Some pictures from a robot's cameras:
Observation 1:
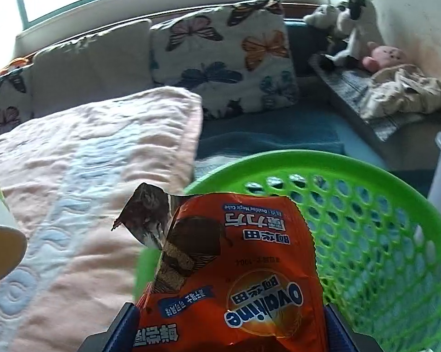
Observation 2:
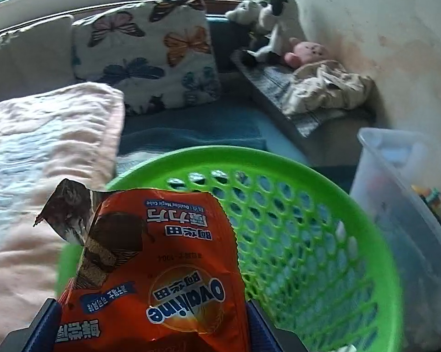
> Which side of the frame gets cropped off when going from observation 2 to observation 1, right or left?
Right
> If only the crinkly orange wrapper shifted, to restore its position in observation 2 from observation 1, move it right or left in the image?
Left
